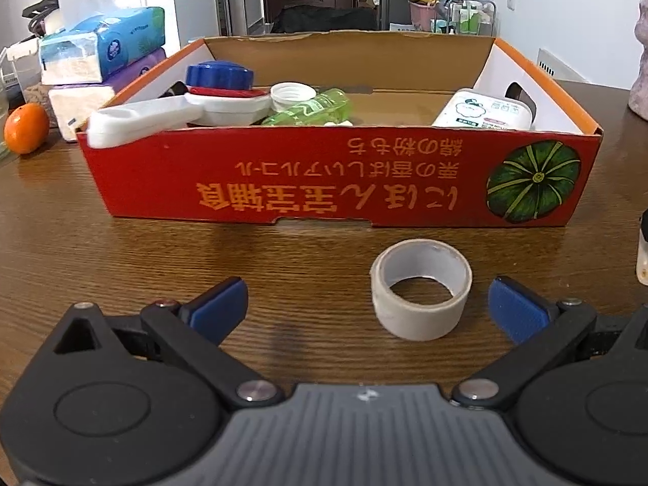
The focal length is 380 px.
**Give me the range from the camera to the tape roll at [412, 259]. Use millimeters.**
188 millimeters

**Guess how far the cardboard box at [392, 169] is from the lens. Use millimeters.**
201 millimeters

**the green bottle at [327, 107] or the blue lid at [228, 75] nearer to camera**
The blue lid

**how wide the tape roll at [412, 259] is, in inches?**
1.7 inches

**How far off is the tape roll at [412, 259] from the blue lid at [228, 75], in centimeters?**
18.1 centimeters

